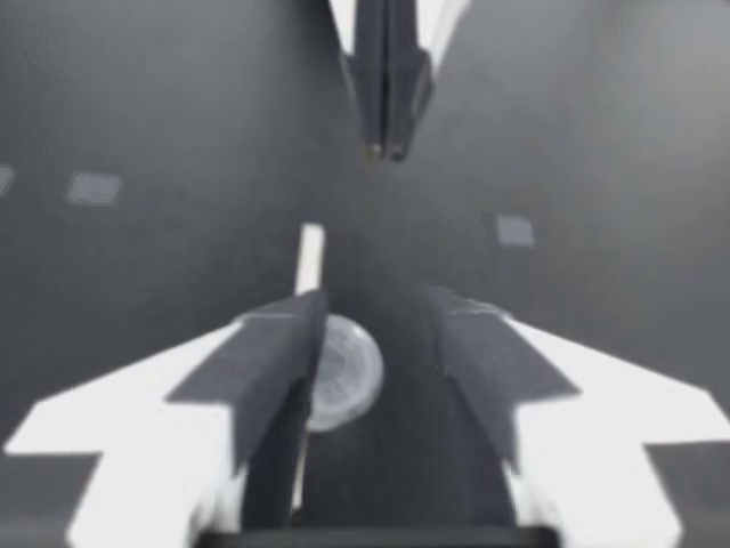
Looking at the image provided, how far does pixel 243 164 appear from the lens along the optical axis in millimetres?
390

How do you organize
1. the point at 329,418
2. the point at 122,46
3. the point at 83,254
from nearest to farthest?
the point at 329,418
the point at 83,254
the point at 122,46

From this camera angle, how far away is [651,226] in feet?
1.317

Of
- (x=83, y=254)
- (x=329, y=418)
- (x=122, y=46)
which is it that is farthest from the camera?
(x=122, y=46)

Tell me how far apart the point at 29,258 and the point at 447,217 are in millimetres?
205

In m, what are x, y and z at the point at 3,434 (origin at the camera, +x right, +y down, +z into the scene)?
(-0.151, 0.065, 0.285)

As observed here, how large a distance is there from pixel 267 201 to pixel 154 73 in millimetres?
120

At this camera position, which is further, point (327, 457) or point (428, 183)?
point (428, 183)

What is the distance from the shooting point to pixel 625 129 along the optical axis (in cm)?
45.0

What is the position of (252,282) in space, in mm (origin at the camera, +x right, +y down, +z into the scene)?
(-64, 6, 344)

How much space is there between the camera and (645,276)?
0.378m

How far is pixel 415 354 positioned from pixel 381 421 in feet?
0.124

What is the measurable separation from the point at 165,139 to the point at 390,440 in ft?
0.682

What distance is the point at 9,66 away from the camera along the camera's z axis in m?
0.414

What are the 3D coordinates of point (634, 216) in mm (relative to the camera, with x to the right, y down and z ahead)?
(137, -30, 404)

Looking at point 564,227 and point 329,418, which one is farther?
point 564,227

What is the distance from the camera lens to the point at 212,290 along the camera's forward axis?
338mm

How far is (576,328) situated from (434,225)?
0.090m

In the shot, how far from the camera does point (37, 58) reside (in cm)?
42.1

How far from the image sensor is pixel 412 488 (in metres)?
0.292

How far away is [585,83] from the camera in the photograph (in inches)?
18.68

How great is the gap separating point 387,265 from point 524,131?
13.8cm

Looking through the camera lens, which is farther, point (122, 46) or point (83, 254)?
point (122, 46)
